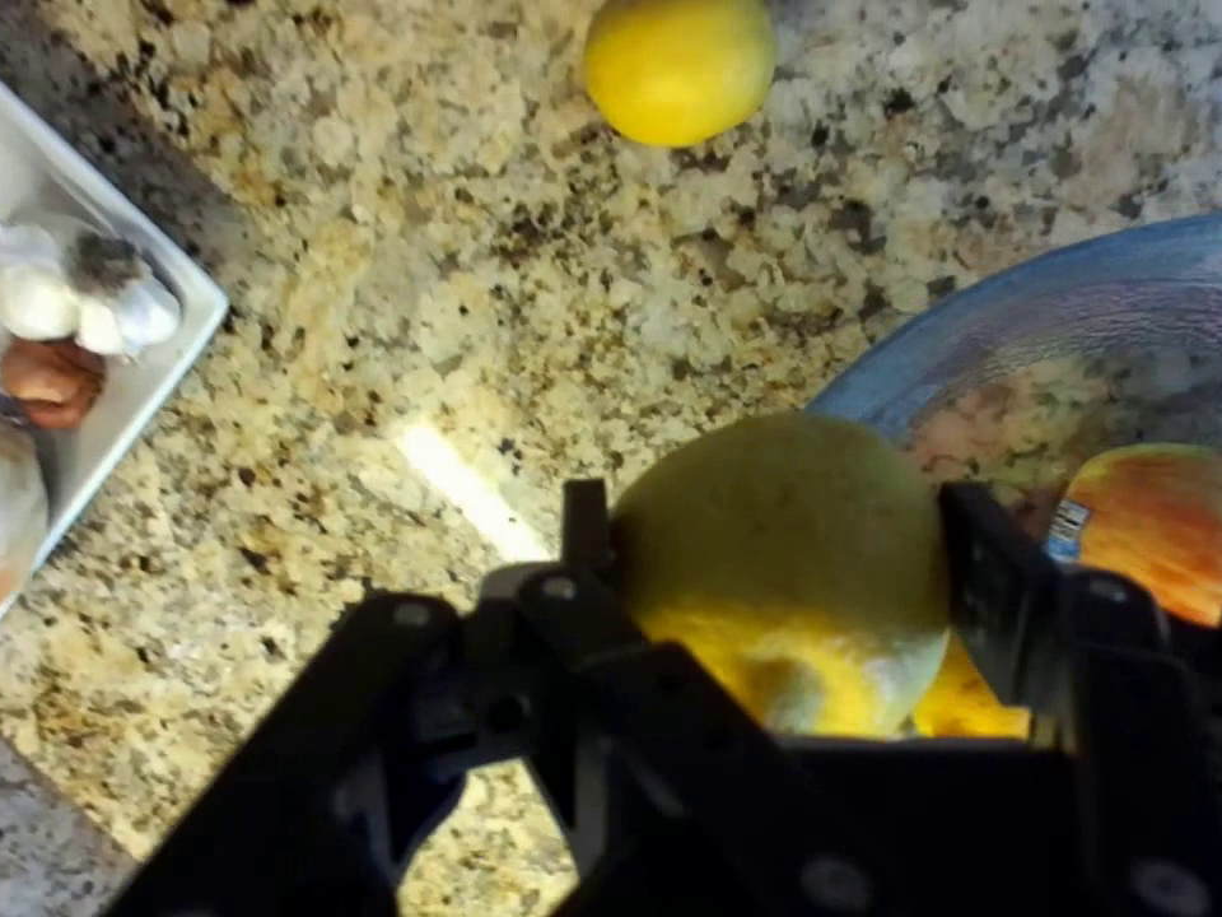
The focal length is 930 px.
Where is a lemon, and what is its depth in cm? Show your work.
Location: (677, 52)
Endpoints: (584, 73), (772, 73)
Size in the image = 772 - 584 = 188 px
Physical size ~ 5.9 cm
Distance from the camera = focal length * physical size / size in the image = 930 * 5.9 / 188 = 29.2 cm
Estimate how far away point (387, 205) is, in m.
0.367
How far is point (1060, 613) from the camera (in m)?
0.121
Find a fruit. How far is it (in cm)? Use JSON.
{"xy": [1175, 517], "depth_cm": 27.8}
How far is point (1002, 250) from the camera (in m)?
0.337
